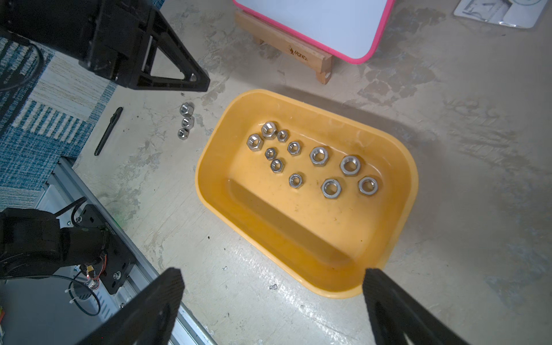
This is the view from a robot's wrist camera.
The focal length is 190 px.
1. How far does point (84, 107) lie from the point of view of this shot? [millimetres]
543 mm
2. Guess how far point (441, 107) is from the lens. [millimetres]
242 mm
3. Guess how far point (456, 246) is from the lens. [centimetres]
20.9 cm
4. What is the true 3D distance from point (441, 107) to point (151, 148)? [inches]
20.0 in
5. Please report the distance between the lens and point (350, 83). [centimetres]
29.3 cm
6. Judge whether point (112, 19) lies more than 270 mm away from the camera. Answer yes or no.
No
